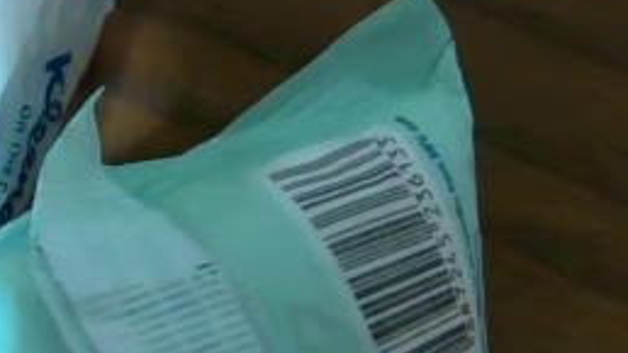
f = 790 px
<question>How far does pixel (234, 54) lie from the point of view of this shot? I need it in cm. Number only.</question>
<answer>10</answer>
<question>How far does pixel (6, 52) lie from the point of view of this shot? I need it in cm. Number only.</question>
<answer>7</answer>
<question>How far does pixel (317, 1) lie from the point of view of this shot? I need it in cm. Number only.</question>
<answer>11</answer>
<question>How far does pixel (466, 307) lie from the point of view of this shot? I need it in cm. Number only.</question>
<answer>7</answer>
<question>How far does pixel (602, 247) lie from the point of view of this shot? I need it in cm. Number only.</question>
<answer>11</answer>
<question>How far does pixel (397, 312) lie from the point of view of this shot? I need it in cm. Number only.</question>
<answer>7</answer>
